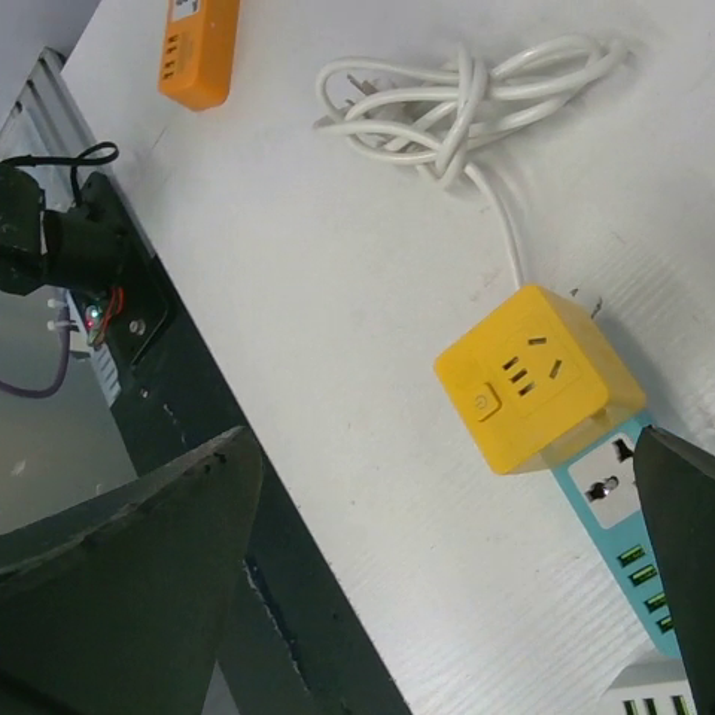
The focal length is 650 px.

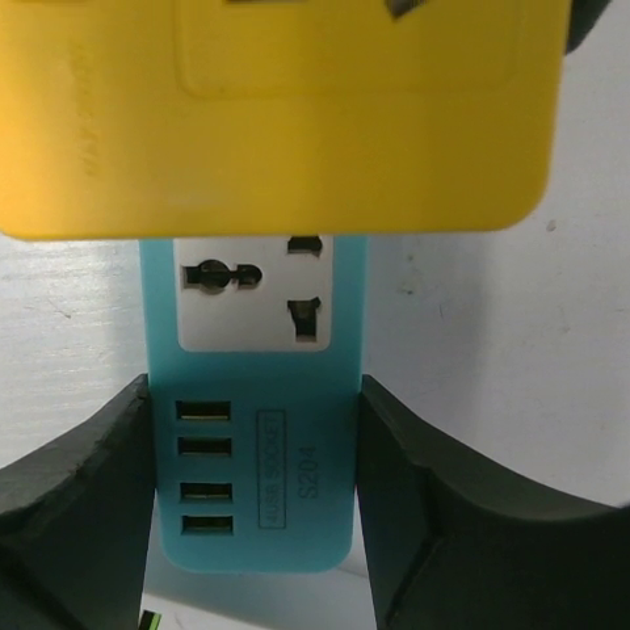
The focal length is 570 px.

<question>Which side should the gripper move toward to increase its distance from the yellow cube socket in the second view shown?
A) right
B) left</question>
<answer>A)</answer>
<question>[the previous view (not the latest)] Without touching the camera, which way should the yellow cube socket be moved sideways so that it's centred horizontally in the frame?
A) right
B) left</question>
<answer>B)</answer>
